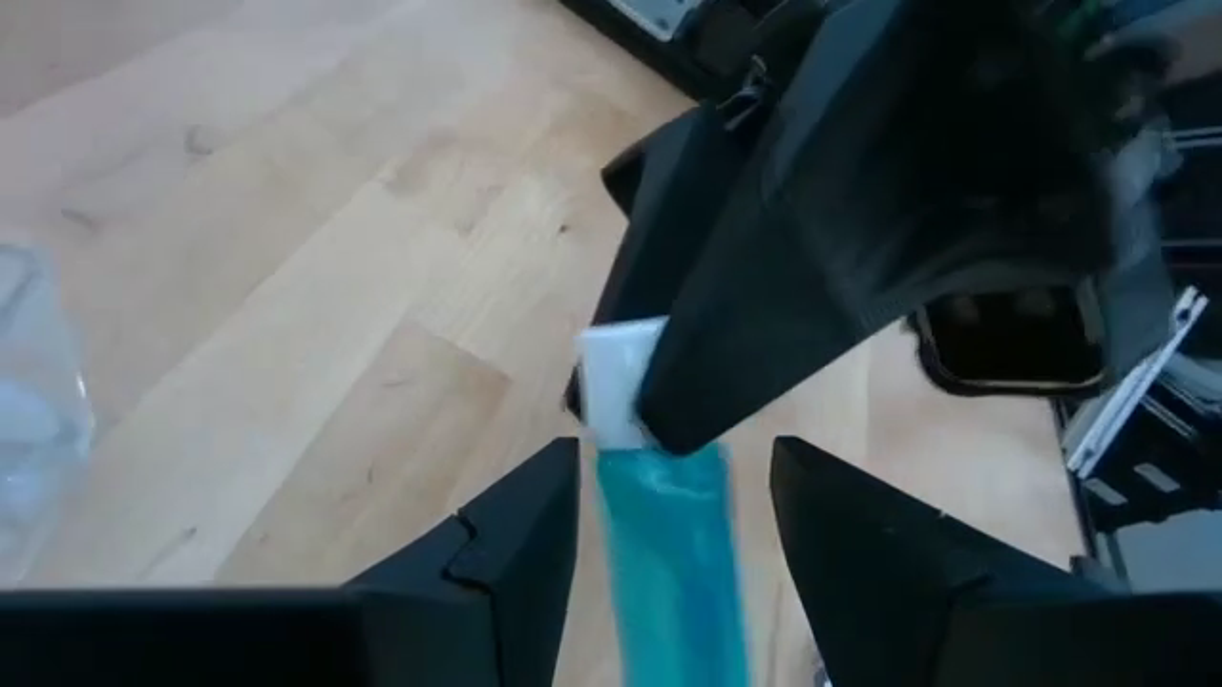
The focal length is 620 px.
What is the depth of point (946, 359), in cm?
16.7
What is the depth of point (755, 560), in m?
0.259
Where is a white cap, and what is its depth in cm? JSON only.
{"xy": [617, 344], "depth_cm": 9.6}
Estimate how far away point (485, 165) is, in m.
0.301
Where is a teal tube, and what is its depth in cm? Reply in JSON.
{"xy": [669, 504], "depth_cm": 9.2}
